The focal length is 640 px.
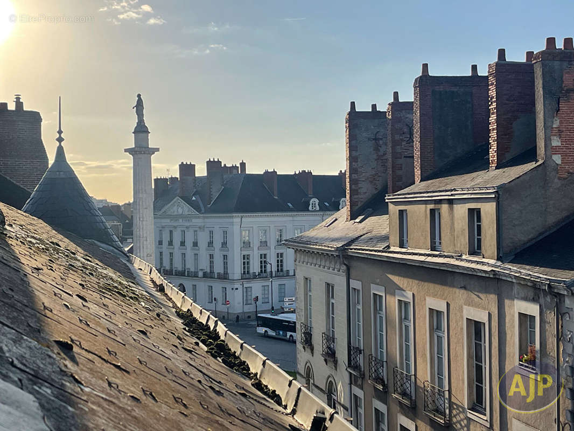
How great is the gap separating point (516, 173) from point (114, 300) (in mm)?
9904

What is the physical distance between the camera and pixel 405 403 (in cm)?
1781

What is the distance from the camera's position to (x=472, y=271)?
1454 centimetres

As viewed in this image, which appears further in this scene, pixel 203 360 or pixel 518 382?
pixel 518 382

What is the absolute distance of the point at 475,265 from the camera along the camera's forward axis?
1439 cm

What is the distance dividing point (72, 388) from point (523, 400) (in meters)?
11.5

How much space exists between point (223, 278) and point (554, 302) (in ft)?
182

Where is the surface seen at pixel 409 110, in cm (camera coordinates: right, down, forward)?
(477, -410, 2497)

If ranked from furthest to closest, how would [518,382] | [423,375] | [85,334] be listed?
[423,375], [518,382], [85,334]

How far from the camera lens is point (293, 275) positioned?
69375 mm

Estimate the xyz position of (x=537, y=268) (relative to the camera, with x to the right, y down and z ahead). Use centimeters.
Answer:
(504, 105, 1289)

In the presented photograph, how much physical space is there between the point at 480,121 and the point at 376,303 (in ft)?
24.2

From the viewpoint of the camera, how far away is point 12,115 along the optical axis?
26453mm

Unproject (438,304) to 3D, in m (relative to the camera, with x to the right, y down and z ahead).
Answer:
(3.83, 2.25, 16.27)

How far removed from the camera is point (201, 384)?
667 centimetres

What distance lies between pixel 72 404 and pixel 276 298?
64.9 m

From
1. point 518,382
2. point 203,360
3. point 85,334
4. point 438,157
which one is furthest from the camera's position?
point 438,157

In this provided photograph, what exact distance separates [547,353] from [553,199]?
4110 mm

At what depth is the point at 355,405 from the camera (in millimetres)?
21984

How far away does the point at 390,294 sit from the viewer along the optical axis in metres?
19.1

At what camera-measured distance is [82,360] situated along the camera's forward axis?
4574 mm

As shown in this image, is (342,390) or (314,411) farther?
(342,390)

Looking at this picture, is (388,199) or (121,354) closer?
(121,354)
